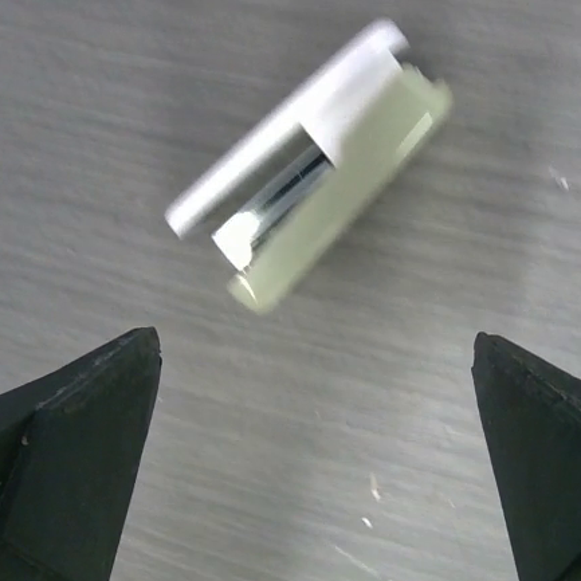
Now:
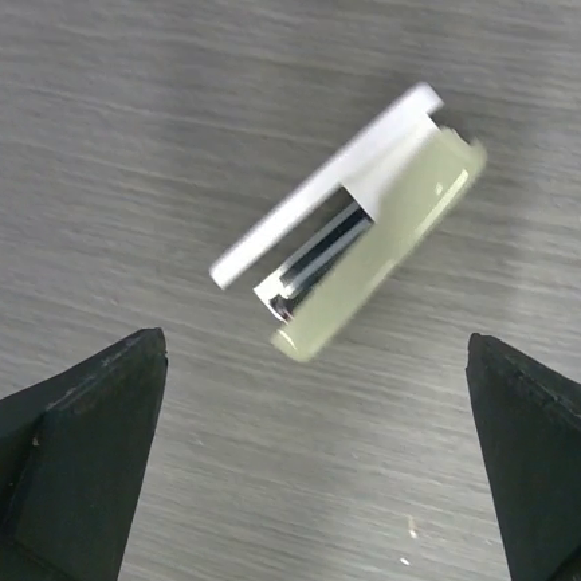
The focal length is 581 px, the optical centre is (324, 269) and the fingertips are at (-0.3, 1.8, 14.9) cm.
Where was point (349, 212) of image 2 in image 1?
[310, 156]
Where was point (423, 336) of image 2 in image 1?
[386, 288]
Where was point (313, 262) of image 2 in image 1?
[271, 210]
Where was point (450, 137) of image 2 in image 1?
[413, 77]
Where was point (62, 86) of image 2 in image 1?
[17, 24]
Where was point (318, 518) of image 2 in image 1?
[279, 477]
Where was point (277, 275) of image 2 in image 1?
[234, 224]
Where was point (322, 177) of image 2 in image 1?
[281, 118]
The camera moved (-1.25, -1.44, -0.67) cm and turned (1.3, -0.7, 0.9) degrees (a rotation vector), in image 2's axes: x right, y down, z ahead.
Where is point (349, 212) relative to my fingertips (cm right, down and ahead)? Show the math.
Match in image 1: (310, 156)
Lens distortion: small
Corrected for the turn = (310, 156) rotated by (-1.3, 0.7, -0.9) degrees = (315, 170)
Disparity in y = 170 - 212 = -42 px
Pixels from centre = 170 - 269 = -99 px
Depth = (focal length · move down - pixels from centre · move ahead) / disparity = (581 · (-1.44) - (-99) · (-0.67)) / (-42) = (-836.64 - 66.33) / (-42) = -902.97 / (-42) = 21.5 cm
Right of the camera = (x - centre x) · depth / focal length = (349 - 324) · 21.5 / 581 = 0.9 cm
Down from the camera = (y - centre y) · depth / focal length = (212 - 269) · 21.5 / 581 = -2.1 cm
Offset = (right, down, depth) - fingertips = (0.9, -2.1, 21.5) - (-0.3, 1.8, 14.9) = (1.2, -3.9, 6.6) cm
Between the fingers? no
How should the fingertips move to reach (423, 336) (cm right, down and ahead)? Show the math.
Match in image 1: (386, 288)
Lens distortion: small
Corrected for the turn = (386, 288) rotated by (-1.3, 0.7, -0.9) degrees = (394, 300)
Disparity in y = 300 - 336 = -36 px
Pixels from centre = 300 - 269 = 31 px
Depth = (focal length · move down - pixels from centre · move ahead) / disparity = (581 · (-1.44) - 31 · (-0.67)) / (-36) = (-836.64 - (-20.77)) / (-36) = -815.87 / (-36) = 22.7 cm
Right of the camera = (x - centre x) · depth / focal length = (423 - 324) · 22.7 / 581 = 3.9 cm
Down from the camera = (y - centre y) · depth / focal length = (336 - 269) · 22.7 / 581 = 2.6 cm
Offset = (right, down, depth) - fingertips = (3.9, 2.6, 22.7) - (-0.3, 1.8, 14.9) = (4.2, 0.8, 7.8) cm
Between the fingers? no
